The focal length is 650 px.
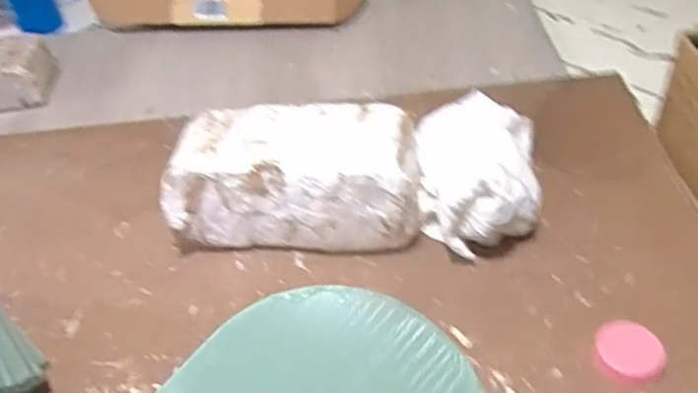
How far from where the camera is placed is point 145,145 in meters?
0.834

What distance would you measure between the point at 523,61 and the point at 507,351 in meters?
0.469

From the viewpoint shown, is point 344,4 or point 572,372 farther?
point 344,4

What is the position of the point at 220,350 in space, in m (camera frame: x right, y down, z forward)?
(-0.057, 0.068, 0.290)

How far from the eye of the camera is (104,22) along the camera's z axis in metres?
1.112

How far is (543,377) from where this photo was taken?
0.532 m

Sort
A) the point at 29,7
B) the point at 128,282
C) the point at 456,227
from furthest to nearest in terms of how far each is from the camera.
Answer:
1. the point at 29,7
2. the point at 128,282
3. the point at 456,227

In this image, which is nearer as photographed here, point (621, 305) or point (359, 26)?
point (621, 305)

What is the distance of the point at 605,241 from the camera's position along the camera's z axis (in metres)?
0.620

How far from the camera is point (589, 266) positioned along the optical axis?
607mm

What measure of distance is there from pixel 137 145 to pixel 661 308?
626 millimetres

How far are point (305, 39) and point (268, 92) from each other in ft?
0.351

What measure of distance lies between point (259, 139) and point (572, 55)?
1.577 feet

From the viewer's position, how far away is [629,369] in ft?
1.694

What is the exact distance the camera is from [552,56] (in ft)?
2.910

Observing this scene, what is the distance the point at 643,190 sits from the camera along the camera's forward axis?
66.3 cm

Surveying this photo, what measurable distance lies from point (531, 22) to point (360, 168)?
19.44 inches

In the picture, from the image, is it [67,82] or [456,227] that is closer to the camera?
[456,227]

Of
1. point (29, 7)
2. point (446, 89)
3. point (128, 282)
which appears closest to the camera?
point (128, 282)

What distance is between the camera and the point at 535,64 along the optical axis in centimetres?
88.1

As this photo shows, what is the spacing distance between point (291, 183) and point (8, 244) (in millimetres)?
363

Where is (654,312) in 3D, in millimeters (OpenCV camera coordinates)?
(264, 100, 564)

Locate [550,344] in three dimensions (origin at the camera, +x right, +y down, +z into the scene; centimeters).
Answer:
(17.1, 12.5, 55.4)
